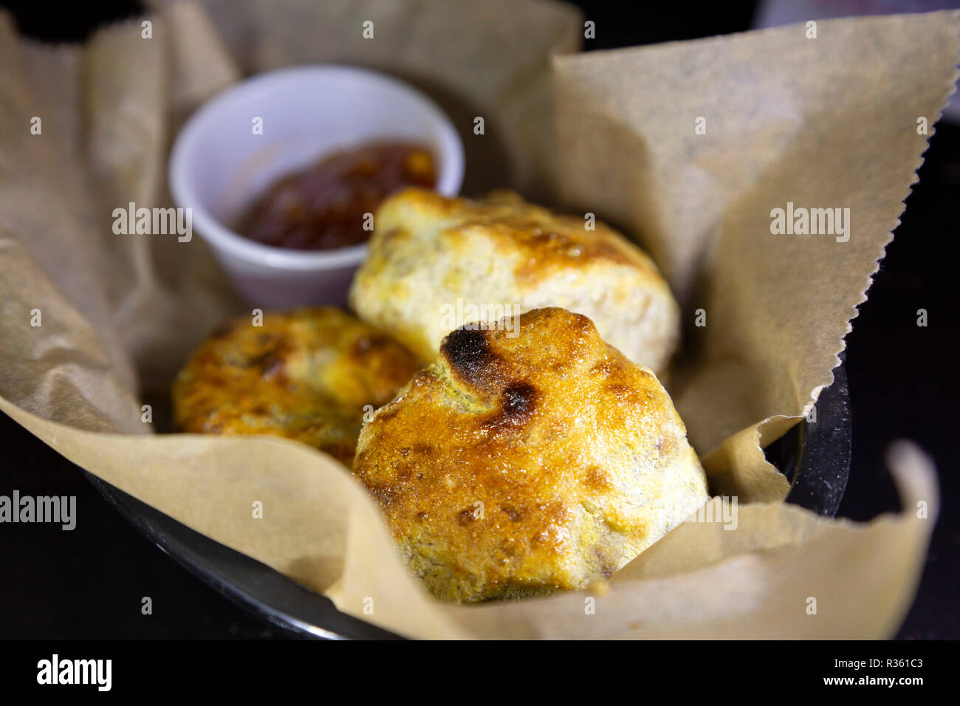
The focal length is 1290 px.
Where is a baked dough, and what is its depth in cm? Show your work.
Pixel: (529, 461)
Edge pixels: (365, 484), (684, 438)
Size in pixels = sqrt((684 - 365)^2 + (484 - 438)^2) = 322 px
Real size: about 6.0 cm
Depth = focal length * real size / size in pixels = 1290 * 6.0 / 322 = 24.0 cm
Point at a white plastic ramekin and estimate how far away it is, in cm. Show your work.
Pixel: (284, 149)
Edge pixels: (198, 232), (413, 88)
Size in pixels = sqrt((413 - 198)^2 + (232 - 88)^2) = 259 px
Real size: about 6.9 cm
Depth = focal length * real size / size in pixels = 1290 * 6.9 / 259 = 34.4 cm
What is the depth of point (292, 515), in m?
0.22
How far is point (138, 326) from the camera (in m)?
0.32
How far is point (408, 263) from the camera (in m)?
0.28
